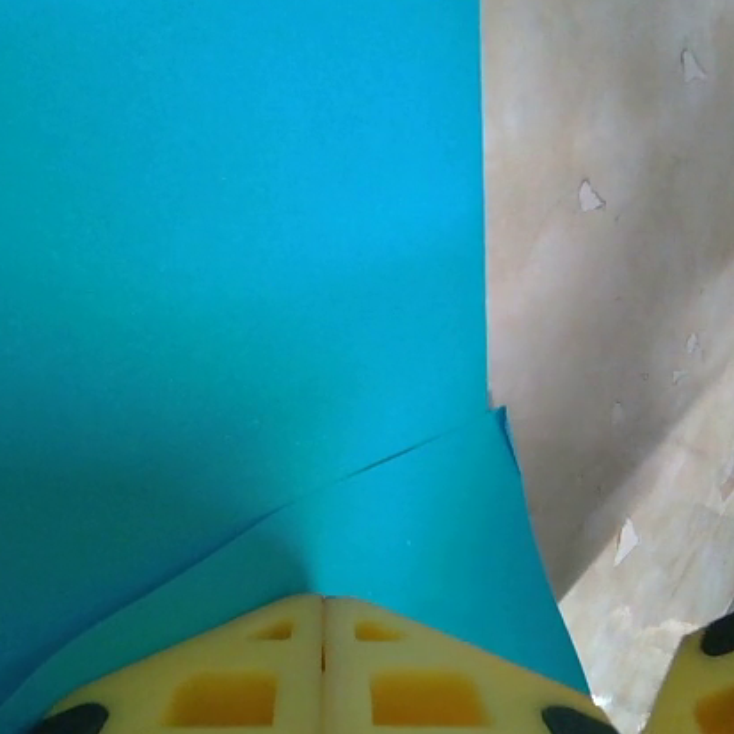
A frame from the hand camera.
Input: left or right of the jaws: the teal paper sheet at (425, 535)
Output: Right
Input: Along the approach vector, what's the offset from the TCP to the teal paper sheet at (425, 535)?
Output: 0.7in
